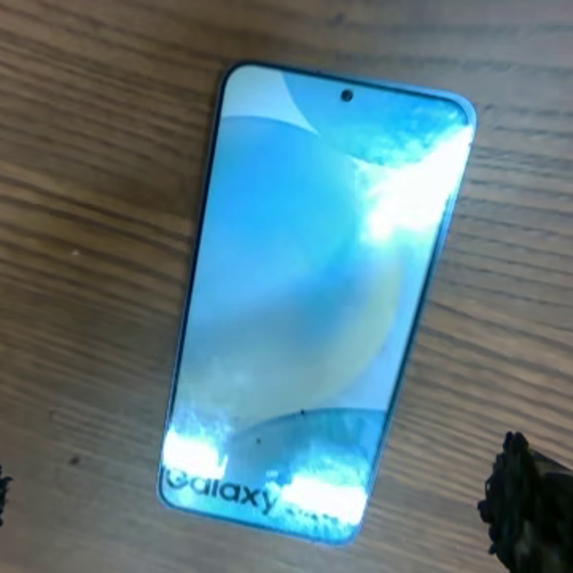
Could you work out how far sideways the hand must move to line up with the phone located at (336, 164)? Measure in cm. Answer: 2.5 cm right.
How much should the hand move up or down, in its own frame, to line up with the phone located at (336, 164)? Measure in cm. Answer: 3.7 cm up.
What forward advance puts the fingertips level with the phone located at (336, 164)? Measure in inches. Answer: Around 3.3 in.
